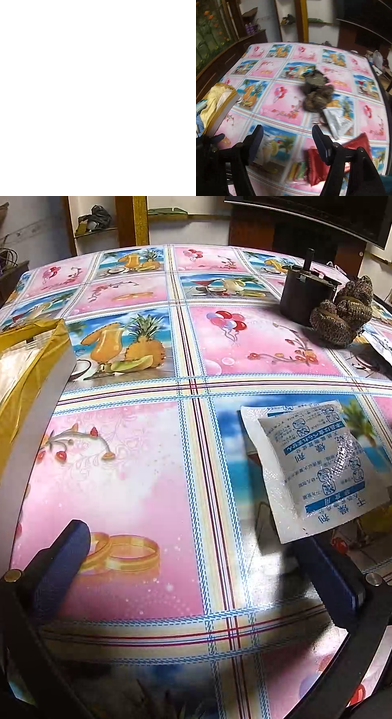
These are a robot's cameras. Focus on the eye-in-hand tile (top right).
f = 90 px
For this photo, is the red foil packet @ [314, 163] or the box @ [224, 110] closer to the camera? The red foil packet is nearer the lens.
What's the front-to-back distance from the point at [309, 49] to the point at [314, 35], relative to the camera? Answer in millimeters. Close to 784 millimetres.
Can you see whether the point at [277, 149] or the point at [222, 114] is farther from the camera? The farther one is the point at [222, 114].
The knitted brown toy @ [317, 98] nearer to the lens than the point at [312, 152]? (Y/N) N
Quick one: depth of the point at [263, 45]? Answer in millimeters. 504 millimetres or so.
